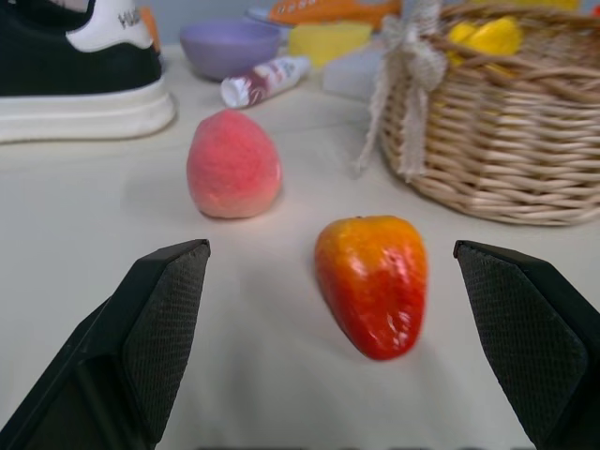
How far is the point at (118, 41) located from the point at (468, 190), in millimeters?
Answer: About 305 mm, straight-line.
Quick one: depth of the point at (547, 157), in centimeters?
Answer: Approximately 21 cm.
